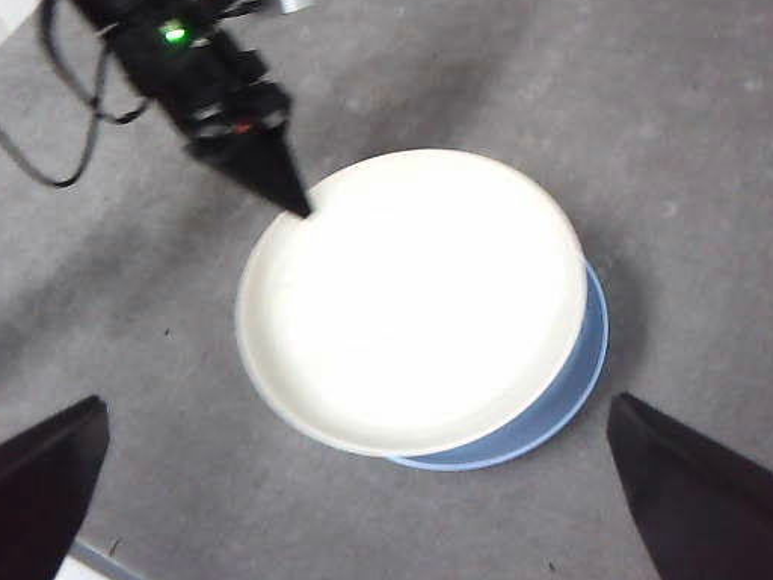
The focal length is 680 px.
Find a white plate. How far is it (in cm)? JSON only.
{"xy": [408, 316], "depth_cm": 38.8}
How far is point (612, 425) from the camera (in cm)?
12.3
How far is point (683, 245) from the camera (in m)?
0.463
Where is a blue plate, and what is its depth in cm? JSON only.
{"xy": [554, 407], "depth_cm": 40.6}
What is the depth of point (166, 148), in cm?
65.3
